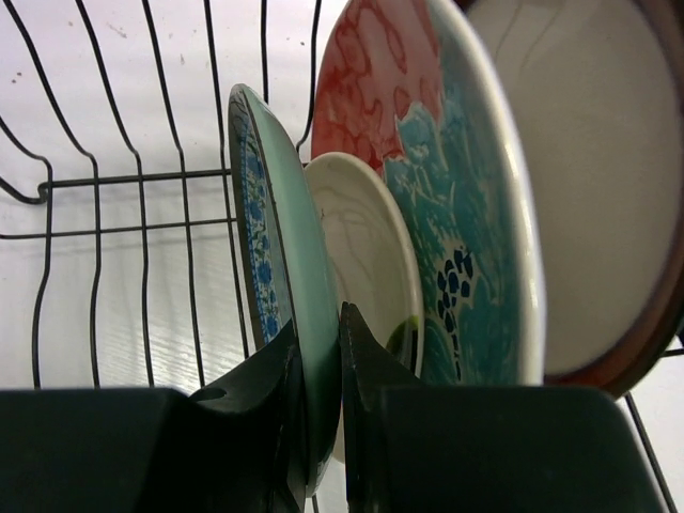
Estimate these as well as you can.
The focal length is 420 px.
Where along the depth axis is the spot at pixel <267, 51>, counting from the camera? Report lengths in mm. 355 mm
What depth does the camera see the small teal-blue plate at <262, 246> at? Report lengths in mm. 224 mm
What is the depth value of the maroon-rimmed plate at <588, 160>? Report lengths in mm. 132 mm
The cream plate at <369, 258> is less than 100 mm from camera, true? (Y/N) N
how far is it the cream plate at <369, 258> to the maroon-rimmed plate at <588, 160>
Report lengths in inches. 3 in
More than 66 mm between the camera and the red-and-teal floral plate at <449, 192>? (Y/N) Y
